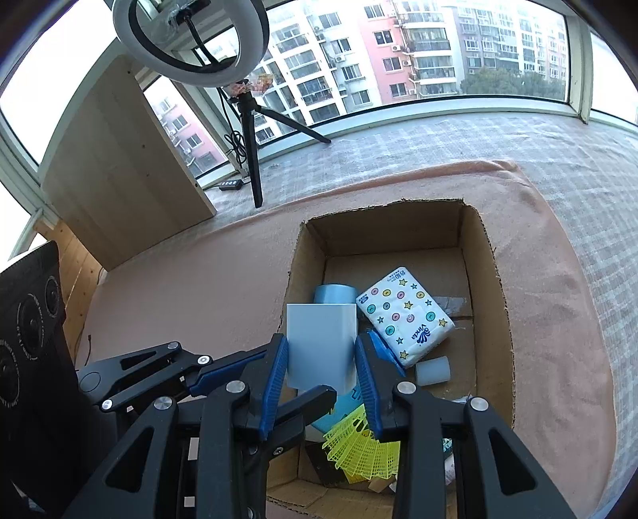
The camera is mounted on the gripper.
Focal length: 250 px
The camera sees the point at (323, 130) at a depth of 44.6 cm.
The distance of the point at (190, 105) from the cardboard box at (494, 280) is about 52.9 cm.
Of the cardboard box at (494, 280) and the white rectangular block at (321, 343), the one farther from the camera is the cardboard box.
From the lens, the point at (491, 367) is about 14.3 cm away.
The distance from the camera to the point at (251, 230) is 37.4 cm.
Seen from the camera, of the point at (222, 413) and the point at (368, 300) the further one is the point at (368, 300).
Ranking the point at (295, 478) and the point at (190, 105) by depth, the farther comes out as the point at (190, 105).
